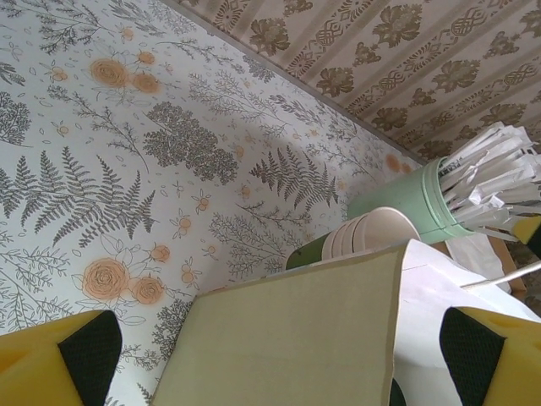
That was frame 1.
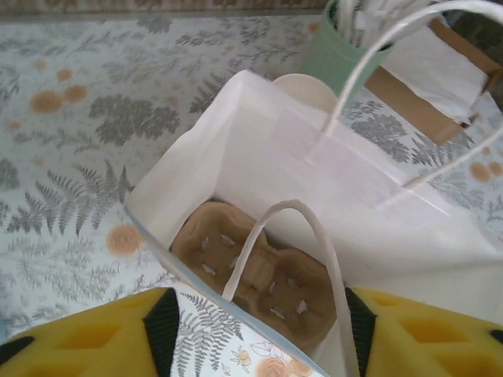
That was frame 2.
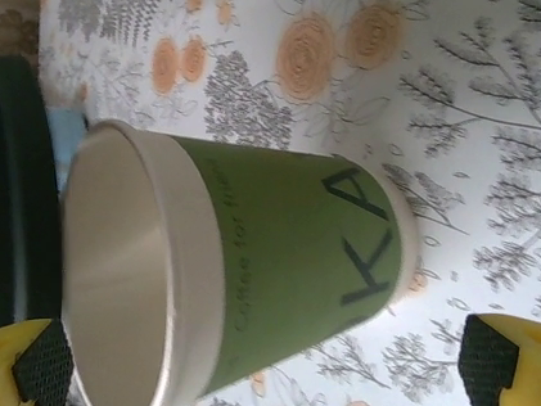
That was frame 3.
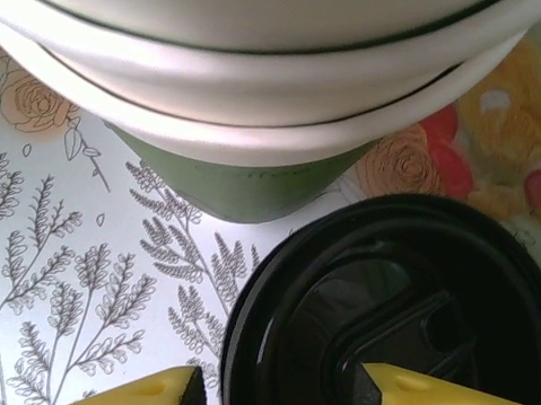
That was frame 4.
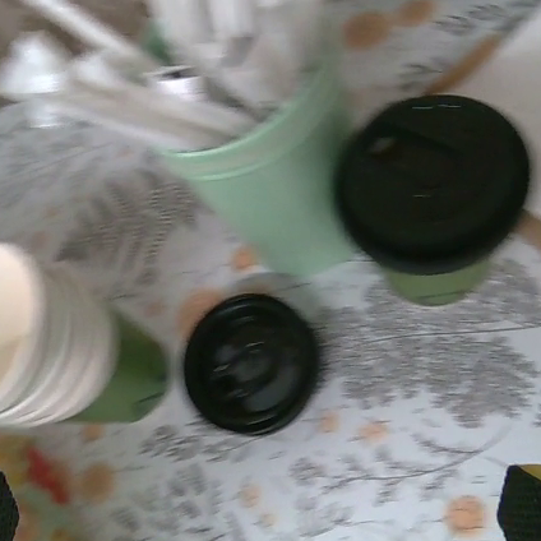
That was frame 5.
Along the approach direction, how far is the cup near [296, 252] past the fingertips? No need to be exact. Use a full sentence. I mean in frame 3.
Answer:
Measured along the approach axis, the fingertips are short of the cup near [296, 252] by 46 mm.
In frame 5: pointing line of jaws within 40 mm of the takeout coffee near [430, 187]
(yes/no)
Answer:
No.
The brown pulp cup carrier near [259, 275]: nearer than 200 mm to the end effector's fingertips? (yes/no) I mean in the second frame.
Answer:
No.
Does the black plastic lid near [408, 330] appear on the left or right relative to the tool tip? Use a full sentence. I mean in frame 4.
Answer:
In the photo, the black plastic lid near [408, 330] is found to the right of the gripper.
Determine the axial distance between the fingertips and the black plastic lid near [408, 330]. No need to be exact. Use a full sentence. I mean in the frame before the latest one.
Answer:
Only counting the approach direction, the black plastic lid near [408, 330] is forward of the fingertip plane by 28 mm.
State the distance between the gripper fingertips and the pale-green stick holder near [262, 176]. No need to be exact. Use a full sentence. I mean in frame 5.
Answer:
The Euclidean distance from the gripper fingertips to the pale-green stick holder near [262, 176] is 172 mm.
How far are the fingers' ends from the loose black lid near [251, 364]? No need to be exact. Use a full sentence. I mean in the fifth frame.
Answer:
From the fingertips, the distance to the loose black lid near [251, 364] comes to 235 mm.
